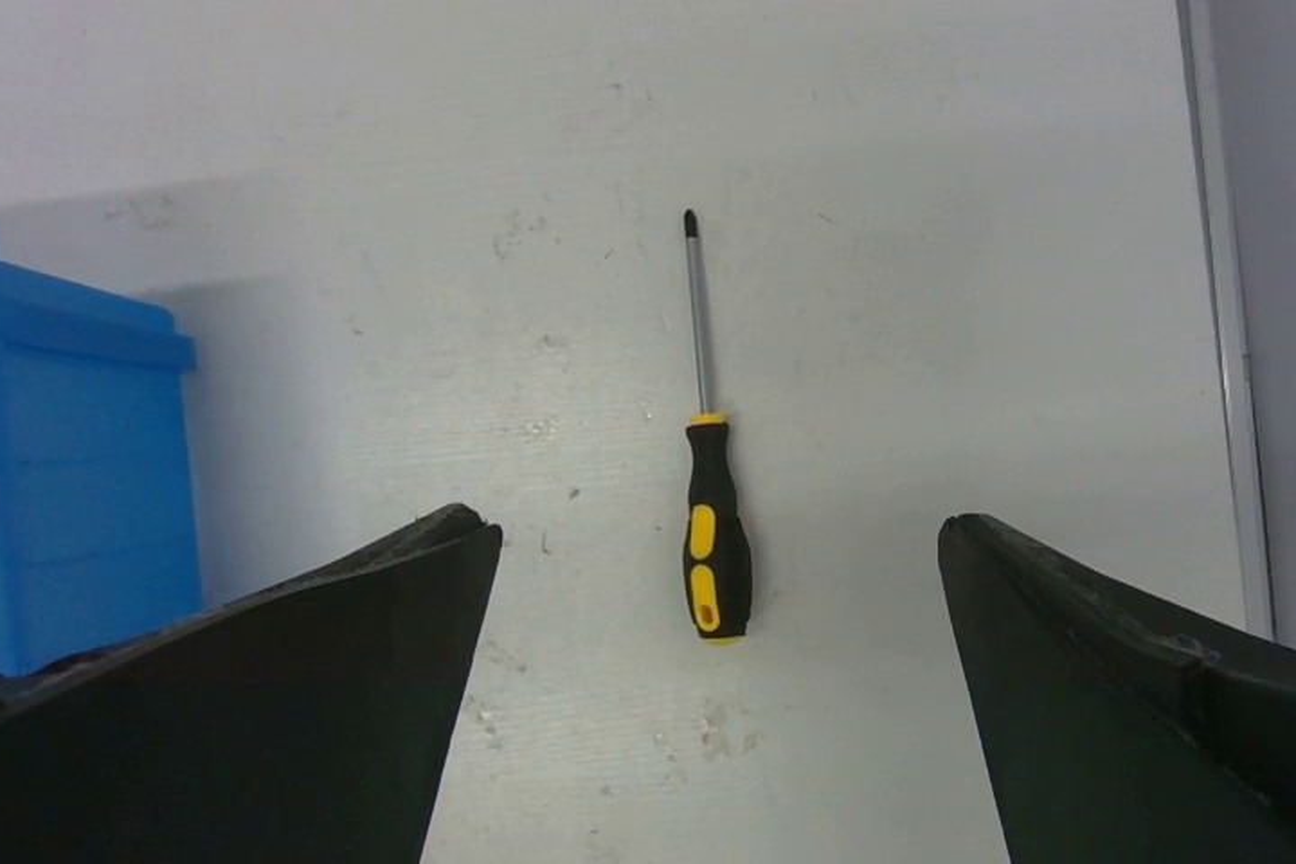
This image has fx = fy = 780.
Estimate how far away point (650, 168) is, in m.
0.378
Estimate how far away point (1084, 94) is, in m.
0.376
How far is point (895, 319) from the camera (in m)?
0.374
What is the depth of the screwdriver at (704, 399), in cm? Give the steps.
Physical size ≈ 20.2 cm
Edges: (691, 211), (722, 642)
Size in pixels = √((722 − 691)² + (642 − 211)²) = 432 px
Depth = focal length × physical size ÷ size in pixels = 780 × 20.2 ÷ 432 = 36.5 cm
